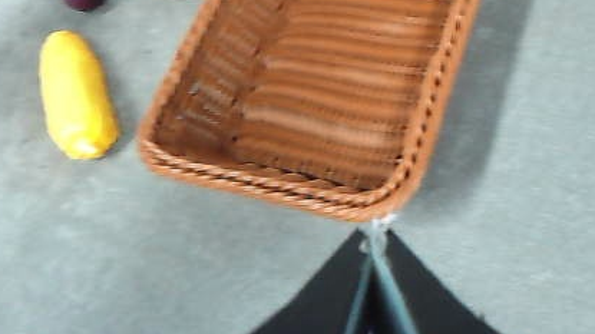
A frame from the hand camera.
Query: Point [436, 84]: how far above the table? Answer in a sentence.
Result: It's 6.2 centimetres up.
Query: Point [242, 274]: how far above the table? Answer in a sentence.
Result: Its height is 0.0 centimetres.
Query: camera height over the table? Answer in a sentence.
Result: The camera is at 37.5 centimetres.
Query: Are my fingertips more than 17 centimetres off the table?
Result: Yes.
